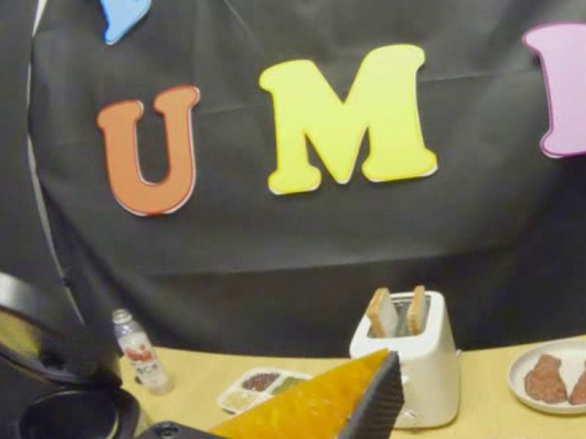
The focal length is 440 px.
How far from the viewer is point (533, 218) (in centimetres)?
74.9

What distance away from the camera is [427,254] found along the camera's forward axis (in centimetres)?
83.2

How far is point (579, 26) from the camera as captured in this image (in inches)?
25.75

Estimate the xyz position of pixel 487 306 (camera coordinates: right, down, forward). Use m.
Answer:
(0.390, 0.212, 0.810)

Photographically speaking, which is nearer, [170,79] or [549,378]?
[549,378]

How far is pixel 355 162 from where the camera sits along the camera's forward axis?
34.23 inches

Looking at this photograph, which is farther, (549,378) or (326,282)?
(326,282)

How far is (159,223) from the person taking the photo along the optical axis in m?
1.017

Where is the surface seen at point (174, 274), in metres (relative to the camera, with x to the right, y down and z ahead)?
(-0.305, 0.147, 1.026)

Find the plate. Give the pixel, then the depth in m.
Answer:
(566, 407), 0.435 m

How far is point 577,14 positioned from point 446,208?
560 mm

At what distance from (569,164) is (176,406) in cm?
95.1

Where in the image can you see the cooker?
(66, 427)

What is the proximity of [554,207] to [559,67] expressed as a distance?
335 millimetres

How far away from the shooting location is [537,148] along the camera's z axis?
725 millimetres

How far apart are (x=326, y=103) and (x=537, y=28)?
0.483 meters

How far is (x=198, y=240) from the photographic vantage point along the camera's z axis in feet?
3.264

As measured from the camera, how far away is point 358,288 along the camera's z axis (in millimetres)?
892

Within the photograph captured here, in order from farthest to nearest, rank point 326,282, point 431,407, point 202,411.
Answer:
point 326,282
point 202,411
point 431,407
